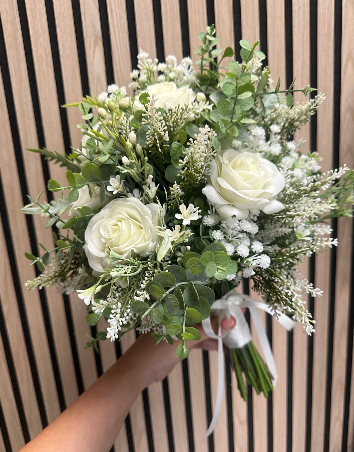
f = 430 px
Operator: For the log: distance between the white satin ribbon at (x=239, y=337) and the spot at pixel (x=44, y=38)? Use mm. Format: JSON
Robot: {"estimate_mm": 420}
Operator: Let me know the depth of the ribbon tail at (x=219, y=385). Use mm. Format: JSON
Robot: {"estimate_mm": 509}
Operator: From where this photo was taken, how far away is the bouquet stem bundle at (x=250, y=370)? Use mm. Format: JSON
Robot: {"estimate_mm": 508}
